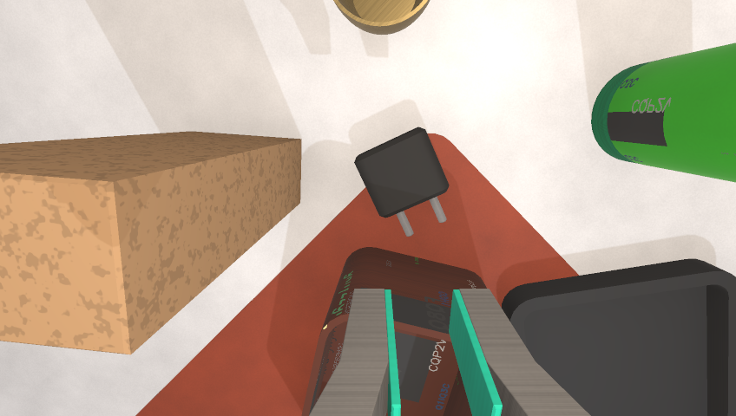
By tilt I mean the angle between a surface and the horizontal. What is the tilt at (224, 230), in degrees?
90
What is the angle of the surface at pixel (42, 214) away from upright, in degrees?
90
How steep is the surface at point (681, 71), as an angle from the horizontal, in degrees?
90
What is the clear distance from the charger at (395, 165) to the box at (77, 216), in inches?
1.2
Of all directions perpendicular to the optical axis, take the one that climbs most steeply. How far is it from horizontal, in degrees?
14
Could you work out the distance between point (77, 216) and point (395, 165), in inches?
5.3
